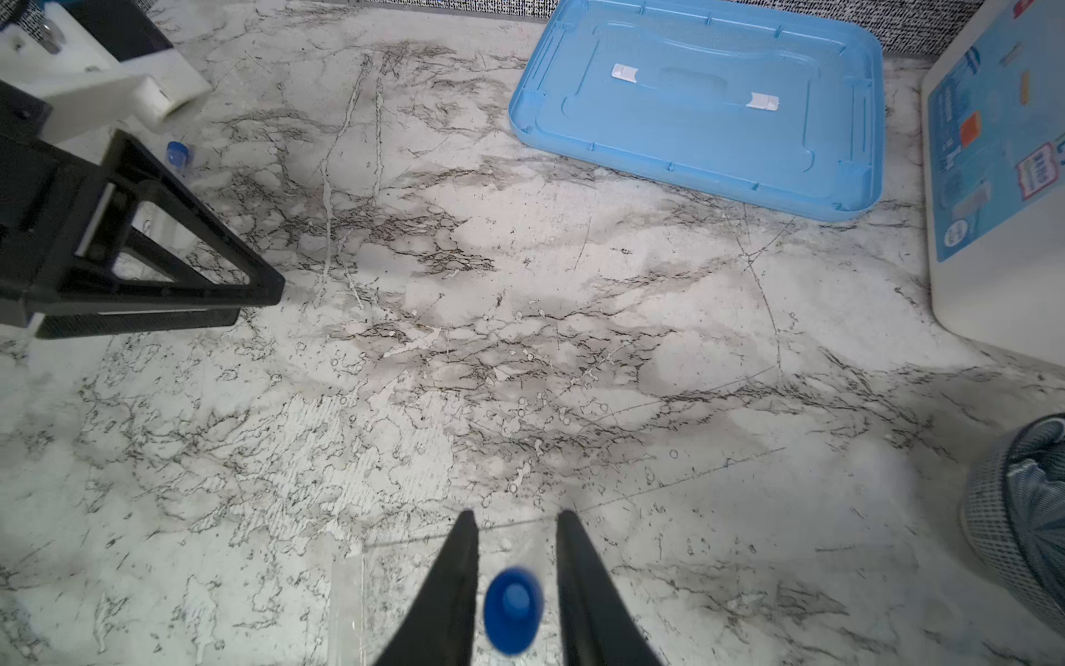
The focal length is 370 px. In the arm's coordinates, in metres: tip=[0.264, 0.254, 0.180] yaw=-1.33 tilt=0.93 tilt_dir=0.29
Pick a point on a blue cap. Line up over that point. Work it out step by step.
Blue cap: at (512, 598)
Spot straight below the gripper: (530, 522)
Error right in the image ≈ 0.000 m
Error up in the image ≈ -0.014 m
Image right, in the arm's axes = (cos(yaw), sin(yaw)) = (cos(-1.33), sin(-1.33)) = (0.238, -0.971)
Image up, in the arm's axes = (-sin(yaw), cos(yaw)) = (0.971, 0.238)
Move = error right · image right + error up · image up = 0.000 · (0.238, -0.971) + (-0.014) · (0.971, 0.238) = (-0.014, -0.003) m
New position = tip + move = (0.264, 0.254) + (-0.014, -0.003) = (0.250, 0.251) m
Length of the move = √((-0.014)² + (-0.003)²) = 0.014 m
Lined up before the move (within 0.02 m)? 0.014 < 0.02, so yes
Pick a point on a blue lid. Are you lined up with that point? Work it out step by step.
Blue lid: at (711, 95)
Spot straight below the gripper: (530, 522)
Error right in the image ≈ 0.193 m
Error up in the image ≈ 0.355 m
Image right, in the arm's axes = (cos(yaw), sin(yaw)) = (cos(-1.33), sin(-1.33)) = (0.238, -0.971)
Image up, in the arm's axes = (-sin(yaw), cos(yaw)) = (0.971, 0.238)
Move = error right · image right + error up · image up = 0.193 · (0.238, -0.971) + 0.355 · (0.971, 0.238) = (0.391, -0.103) m
New position = tip + move = (0.264, 0.254) + (0.391, -0.103) = (0.655, 0.151) m
Length of the move = √(0.391² + (-0.103)²) = 0.404 m
Lined up (within 0.02 m)? 0.404 ≥ 0.02, so no
